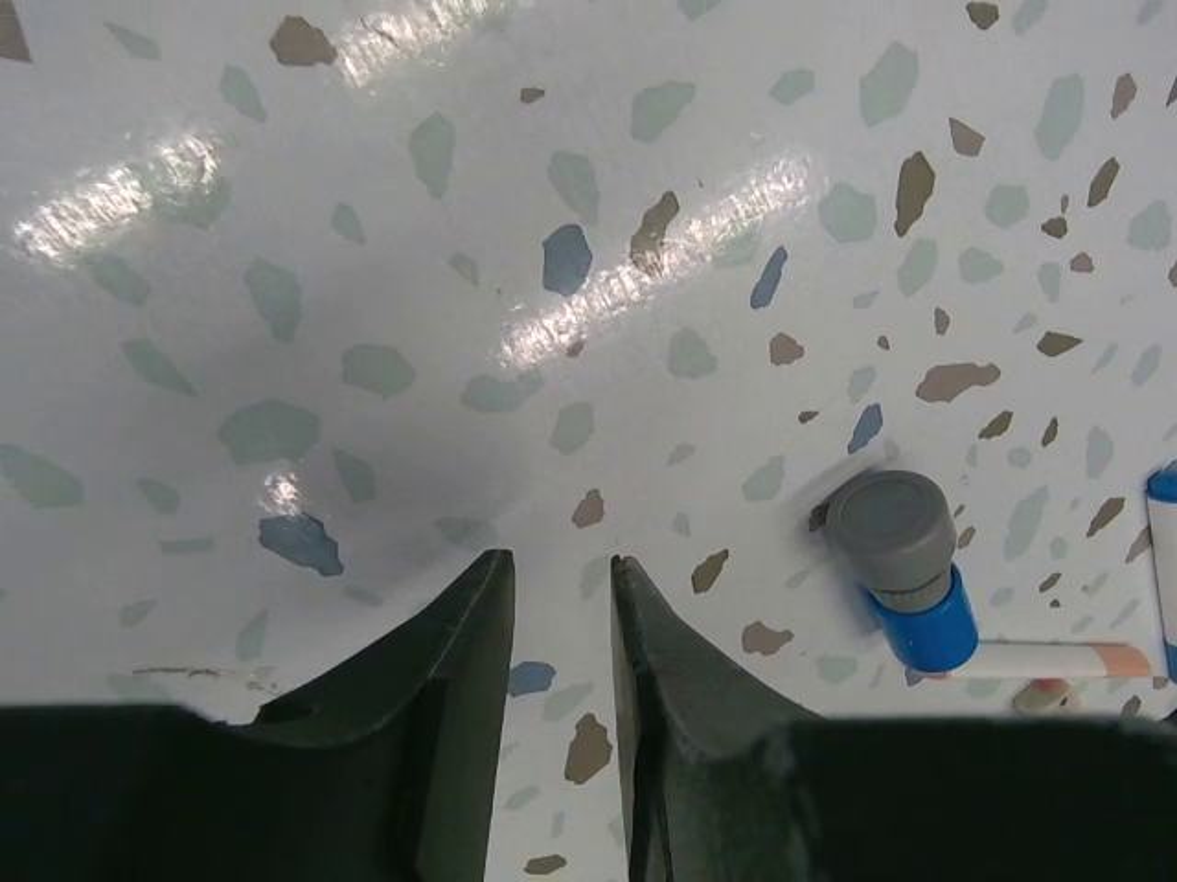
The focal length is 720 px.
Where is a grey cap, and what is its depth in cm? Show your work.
Position in the image: (889, 522)
Edge pixels: (859, 475), (940, 599)
Size in the image = √((940 − 859)² + (599 − 475)²) = 148 px
Real size ≈ 4.2 cm
Distance = focal length × real size ÷ size in the image = 720 × 4.2 ÷ 148 = 20.4 cm
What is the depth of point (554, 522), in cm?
18.6
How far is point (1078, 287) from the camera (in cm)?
21.8
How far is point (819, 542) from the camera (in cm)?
22.0
